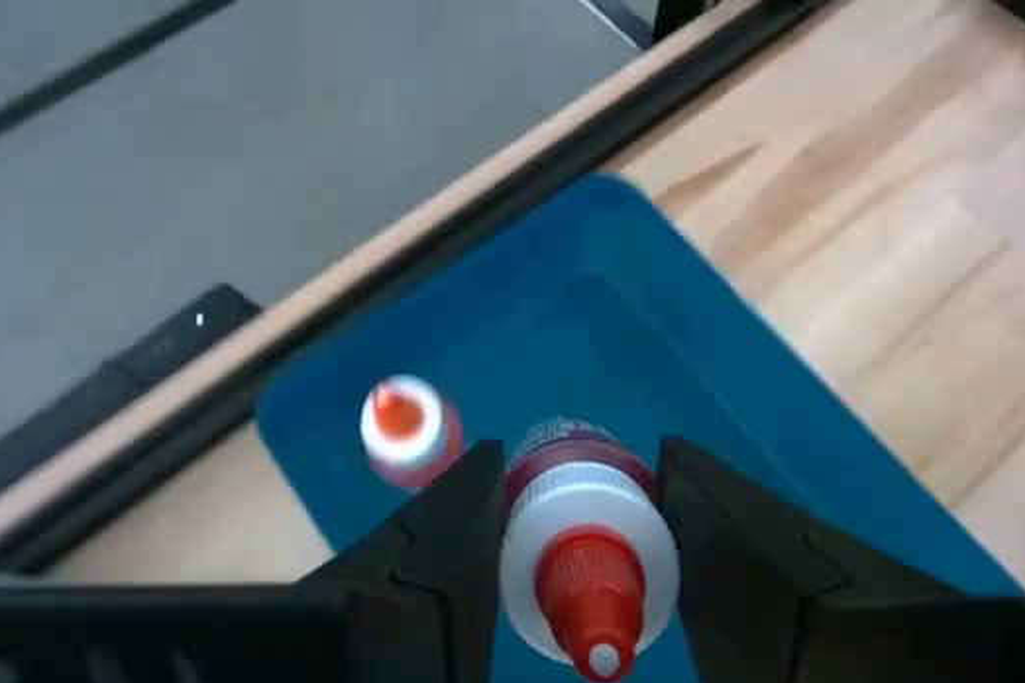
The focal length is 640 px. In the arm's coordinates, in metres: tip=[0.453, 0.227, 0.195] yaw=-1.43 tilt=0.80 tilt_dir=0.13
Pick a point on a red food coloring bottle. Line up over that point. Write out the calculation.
Red food coloring bottle: pixel (576, 540)
Where the gripper would land: (589, 469)
Error right in the image ≈ -0.004 m
Error up in the image ≈ -0.015 m
Image right, in the arm's axes = (cos(yaw), sin(yaw)) = (cos(-1.43), sin(-1.43)) = (0.140, -0.990)
Image up, in the arm's axes = (-sin(yaw), cos(yaw)) = (0.990, 0.140)
Move = error right × image right + error up × image up = -0.004 × (0.140, -0.990) + (-0.015) × (0.990, 0.140) = (-0.015, 0.002) m
New position = tip + move = (0.453, 0.227) + (-0.015, 0.002) = (0.438, 0.229) m
Distance to move = √((-0.015)² + 0.002²) = 0.015 m
Lined up already (within 0.02 m)? 0.015 < 0.02, so yes
